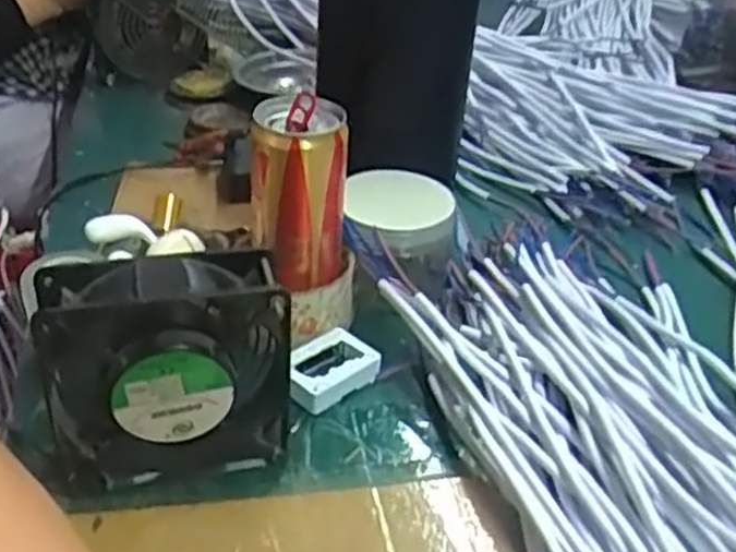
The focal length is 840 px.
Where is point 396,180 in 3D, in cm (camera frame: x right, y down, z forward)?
(2.0, -6.7, 59.6)

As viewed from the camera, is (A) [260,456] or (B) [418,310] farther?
(B) [418,310]

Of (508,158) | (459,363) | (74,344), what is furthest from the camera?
(508,158)

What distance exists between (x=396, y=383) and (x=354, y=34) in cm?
32.6

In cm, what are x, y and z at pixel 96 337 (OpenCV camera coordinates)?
(-13.0, 2.9, 39.2)

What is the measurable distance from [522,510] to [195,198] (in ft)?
1.184

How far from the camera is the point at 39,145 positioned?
3.667 feet

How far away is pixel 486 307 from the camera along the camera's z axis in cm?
55.3

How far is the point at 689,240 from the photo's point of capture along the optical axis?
637 millimetres

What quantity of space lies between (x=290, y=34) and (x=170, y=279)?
0.610 m

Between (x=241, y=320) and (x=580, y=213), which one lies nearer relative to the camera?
(x=241, y=320)

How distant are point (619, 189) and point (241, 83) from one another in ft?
1.213

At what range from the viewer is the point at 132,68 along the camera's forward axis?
0.860m

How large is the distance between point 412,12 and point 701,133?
12.27 inches

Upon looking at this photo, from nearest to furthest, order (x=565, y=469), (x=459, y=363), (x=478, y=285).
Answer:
(x=565, y=469), (x=459, y=363), (x=478, y=285)

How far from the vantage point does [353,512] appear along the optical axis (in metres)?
0.430

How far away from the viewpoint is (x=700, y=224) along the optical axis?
2.226 ft

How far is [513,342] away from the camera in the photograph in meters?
0.529

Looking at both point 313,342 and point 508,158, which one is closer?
point 313,342

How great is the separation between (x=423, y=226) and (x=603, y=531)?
0.215 meters

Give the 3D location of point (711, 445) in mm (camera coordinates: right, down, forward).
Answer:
(166, 83, 419)

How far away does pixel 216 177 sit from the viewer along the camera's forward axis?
0.673 meters

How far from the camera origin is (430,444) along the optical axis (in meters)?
0.479
